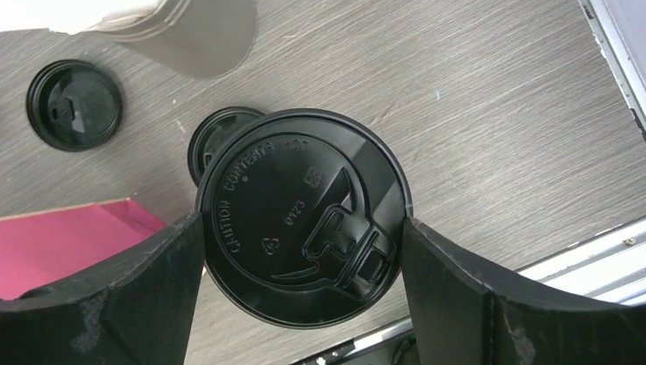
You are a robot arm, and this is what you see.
how far the surface at x=3, y=33 from the surface at x=85, y=323
(in centimeters) 47.0 centimeters
how far the surface at x=297, y=199 from the surface at x=200, y=222
(in centimeters) 3.6 centimeters
how far the surface at x=567, y=173 from the surface at x=2, y=208
(in centimeters) 57.7 centimeters
Which of these two is further from the camera: the surface at x=3, y=33, the surface at x=297, y=199? the surface at x=3, y=33
From this vantage point, how far off is the surface at x=200, y=222 (centimeters)? 13.6 centimeters
